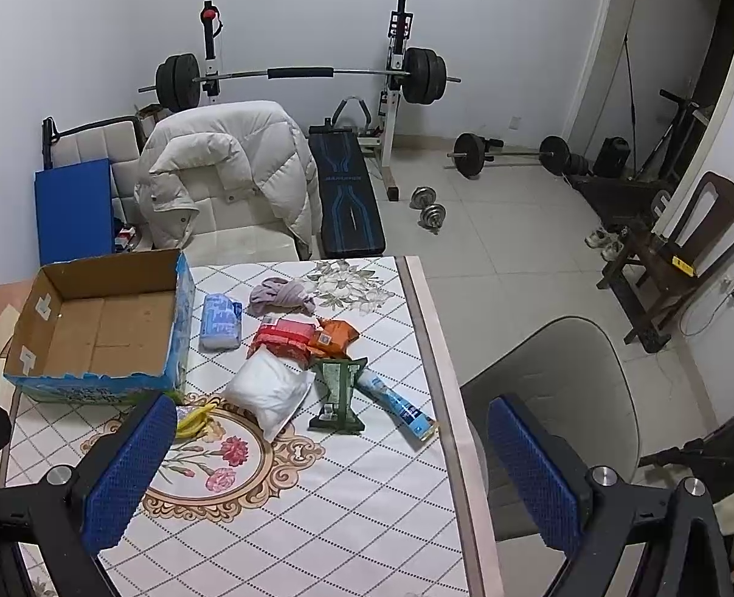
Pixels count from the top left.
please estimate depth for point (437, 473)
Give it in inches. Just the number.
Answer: 20.3
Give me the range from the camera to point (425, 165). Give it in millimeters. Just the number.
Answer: 2334
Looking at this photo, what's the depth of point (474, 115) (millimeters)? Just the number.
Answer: 2303
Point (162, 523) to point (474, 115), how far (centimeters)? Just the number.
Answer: 268.1
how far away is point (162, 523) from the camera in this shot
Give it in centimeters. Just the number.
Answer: 41.1
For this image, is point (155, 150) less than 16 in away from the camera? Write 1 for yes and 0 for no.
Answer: 0
